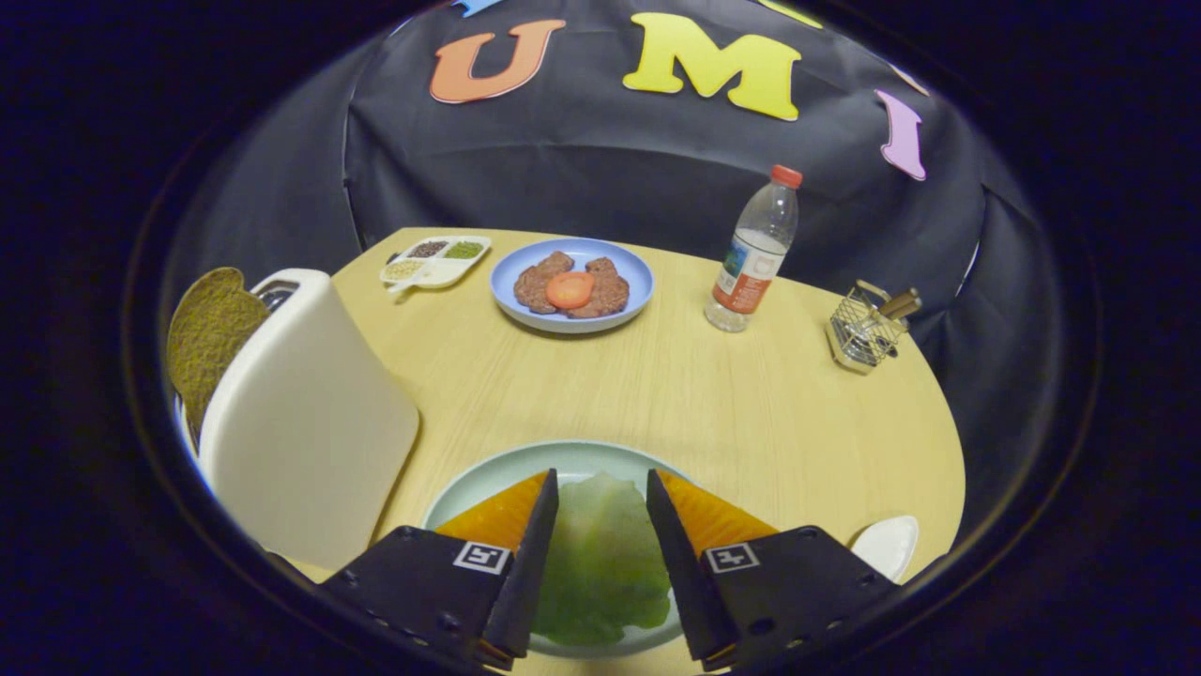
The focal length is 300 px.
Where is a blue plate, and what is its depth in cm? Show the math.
Pixel: (630, 268)
Edge pixels: (490, 285), (654, 285)
Apparent size = 654 - 490 = 164 px
Physical size ≈ 20.9 cm
Depth = focal length × physical size / apparent size = 300 × 20.9 / 164 = 38.2 cm
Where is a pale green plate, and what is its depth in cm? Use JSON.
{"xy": [488, 474], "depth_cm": 17.8}
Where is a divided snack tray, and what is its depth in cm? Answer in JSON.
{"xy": [434, 260], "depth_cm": 39.3}
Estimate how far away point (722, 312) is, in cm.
35.4
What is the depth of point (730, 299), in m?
0.335
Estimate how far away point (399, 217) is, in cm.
57.5
